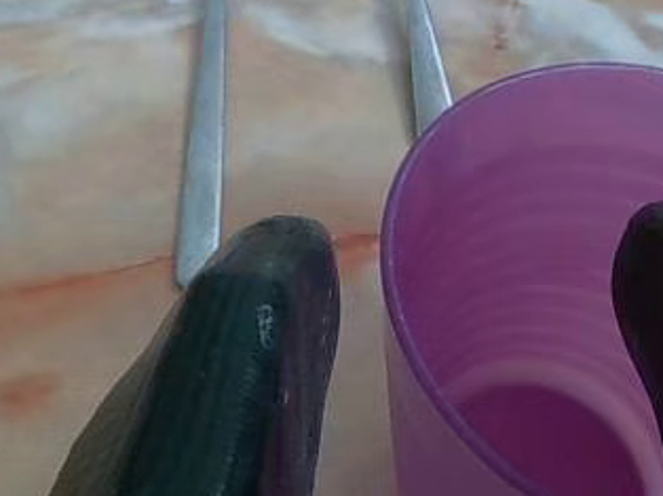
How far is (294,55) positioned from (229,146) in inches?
1.59

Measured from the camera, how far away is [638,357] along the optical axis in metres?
0.098

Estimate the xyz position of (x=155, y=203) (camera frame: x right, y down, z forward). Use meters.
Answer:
(-0.043, -0.011, 0.216)

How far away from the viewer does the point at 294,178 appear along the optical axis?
8.70 inches

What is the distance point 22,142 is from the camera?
226 mm

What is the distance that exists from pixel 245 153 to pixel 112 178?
0.111 ft

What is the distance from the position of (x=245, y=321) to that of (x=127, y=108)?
0.174m

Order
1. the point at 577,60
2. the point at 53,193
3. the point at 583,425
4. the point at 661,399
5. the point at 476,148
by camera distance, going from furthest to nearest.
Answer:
the point at 577,60 → the point at 53,193 → the point at 583,425 → the point at 476,148 → the point at 661,399

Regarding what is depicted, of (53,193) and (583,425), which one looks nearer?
(583,425)

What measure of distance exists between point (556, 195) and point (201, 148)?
108 millimetres

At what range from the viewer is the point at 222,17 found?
0.842 feet

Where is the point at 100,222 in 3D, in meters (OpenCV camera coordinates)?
(-0.056, -0.007, 0.212)

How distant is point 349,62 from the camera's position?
248 mm

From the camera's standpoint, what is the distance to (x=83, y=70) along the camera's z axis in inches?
9.56

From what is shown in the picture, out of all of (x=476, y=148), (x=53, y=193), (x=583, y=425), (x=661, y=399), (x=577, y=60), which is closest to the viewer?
(x=661, y=399)

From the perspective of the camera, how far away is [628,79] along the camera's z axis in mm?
135

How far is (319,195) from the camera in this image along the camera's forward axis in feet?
0.715

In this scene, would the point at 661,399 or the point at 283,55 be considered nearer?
the point at 661,399

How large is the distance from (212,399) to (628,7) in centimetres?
25.2

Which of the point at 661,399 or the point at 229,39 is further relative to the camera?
the point at 229,39

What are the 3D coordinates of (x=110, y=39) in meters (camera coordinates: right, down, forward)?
(-0.064, -0.061, 0.251)

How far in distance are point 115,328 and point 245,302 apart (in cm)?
12.7

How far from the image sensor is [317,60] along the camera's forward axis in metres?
0.248
